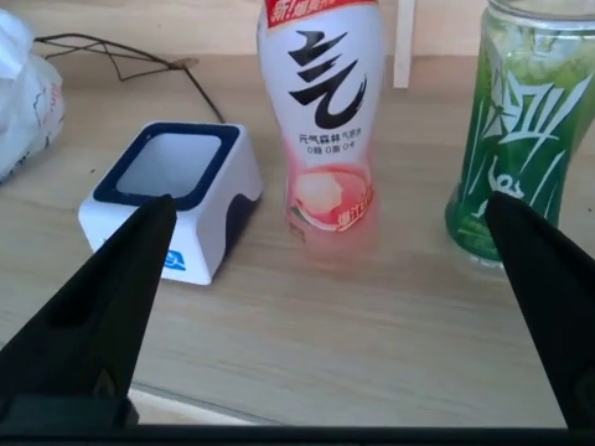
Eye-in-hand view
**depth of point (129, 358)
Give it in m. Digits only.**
0.090

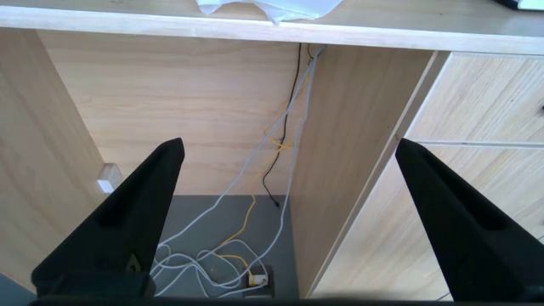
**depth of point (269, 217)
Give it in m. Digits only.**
1.096

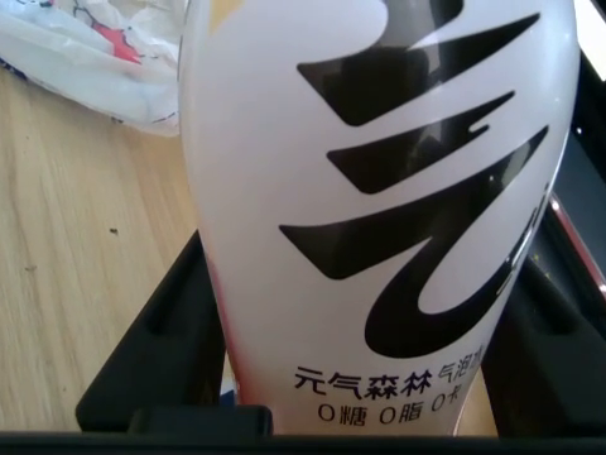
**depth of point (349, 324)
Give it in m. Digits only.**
0.068

